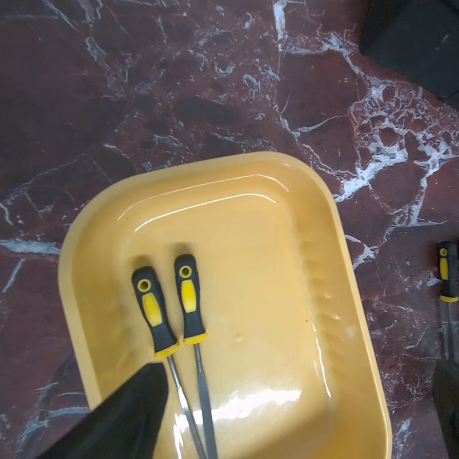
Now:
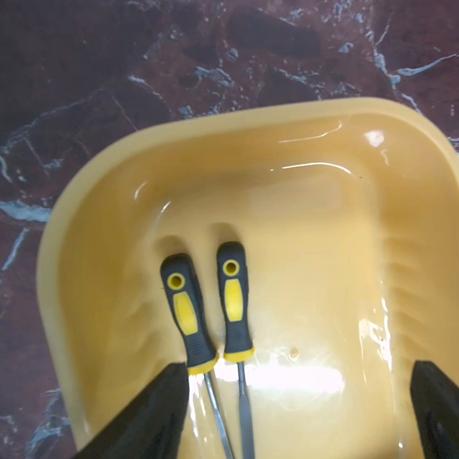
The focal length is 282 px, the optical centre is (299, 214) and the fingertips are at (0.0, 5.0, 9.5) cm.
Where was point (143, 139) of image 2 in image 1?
[123, 185]
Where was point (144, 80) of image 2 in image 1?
[115, 146]
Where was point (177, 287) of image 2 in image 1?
[145, 290]
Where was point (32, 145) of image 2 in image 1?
[30, 196]
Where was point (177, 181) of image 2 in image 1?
[143, 213]
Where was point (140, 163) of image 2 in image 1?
[118, 202]
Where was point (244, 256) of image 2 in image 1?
[195, 263]
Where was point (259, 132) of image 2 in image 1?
[203, 176]
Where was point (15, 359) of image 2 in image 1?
[10, 364]
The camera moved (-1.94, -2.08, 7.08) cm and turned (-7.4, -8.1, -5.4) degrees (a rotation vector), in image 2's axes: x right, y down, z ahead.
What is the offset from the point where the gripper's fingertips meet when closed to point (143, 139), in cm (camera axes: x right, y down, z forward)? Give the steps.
In image 1: (123, 185)
Lens distortion: small
Without the rotation = (123, 185) rotated by (7.4, 8.1, 5.4) degrees = (176, 137)
Parallax in x = 176 − 143 = 33 px
Pixels from centre = 176 − 299 = -123 px
Depth = (focal length × move right − pixels from centre × move ahead) / parallax = (282 × (-1.94) − (-123) × 7.08) / 33 = (-547.08 − (-870.84)) / 33 = 323.76 / 33 = 9.8 cm
Right of the camera = (x − centre x) × depth / focal length = (143 − 299) × 9.8 / 282 = -5.4 cm
Down from the camera = (y − centre y) × depth / focal length = (139 − 214) × 9.8 / 282 = -2.6 cm
From the fingertips = (right, down, depth) − fingertips = (-5.4, -2.6, 9.8) − (0.0, 5.0, 9.5) = (-5.4, -7.6, 0.3) cm
Between the fingers? no
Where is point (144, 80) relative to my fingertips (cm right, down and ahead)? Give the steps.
In image 1: (115, 146)
Lens distortion: small
Without the rotation = (115, 146) rotated by (7.4, 8.1, 5.4) degrees = (169, 98)
Parallax in x = 169 − 144 = 25 px
Pixels from centre = 169 − 299 = -130 px
Depth = (focal length × move right − pixels from centre × move ahead) / parallax = (282 × (-1.94) − (-130) × 7.08) / 25 = (-547.08 − (-920.4)) / 25 = 373.32 / 25 = 14.9 cm
Right of the camera ≈ -8.2 cm
Down from the camera ≈ -6.7 cm
From the fingertips = (right, down, depth) − fingertips = (-8.2, -6.7, 14.9) − (0.0, 5.0, 9.5) = (-8.2, -11.7, 5.4) cm
Between the fingers? no
